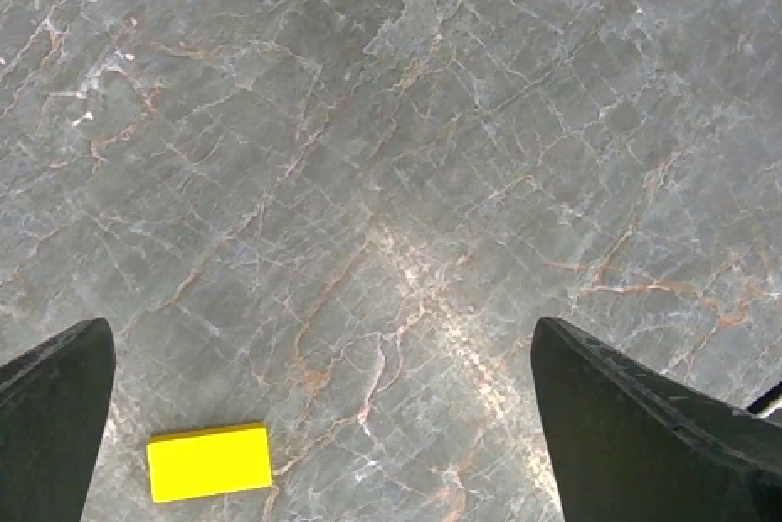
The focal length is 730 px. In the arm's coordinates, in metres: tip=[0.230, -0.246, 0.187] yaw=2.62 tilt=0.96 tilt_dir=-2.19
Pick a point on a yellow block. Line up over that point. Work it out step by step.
Yellow block: at (212, 460)
Where the gripper would land: (272, 315)
Error right in the image ≈ -0.025 m
Error up in the image ≈ -0.061 m
Image right, in the arm's axes = (cos(yaw), sin(yaw)) = (cos(2.62), sin(2.62)) = (-0.867, 0.498)
Image up, in the arm's axes = (-sin(yaw), cos(yaw)) = (-0.498, -0.867)
Move = error right × image right + error up × image up = -0.025 × (-0.867, 0.498) + (-0.061) × (-0.498, -0.867) = (0.052, 0.040) m
New position = tip + move = (0.230, -0.246) + (0.052, 0.040) = (0.282, -0.206) m
Length of the move = √(0.052² + 0.040²) = 0.066 m
Lined up already (within 0.02 m)? 0.066 ≥ 0.02, so no
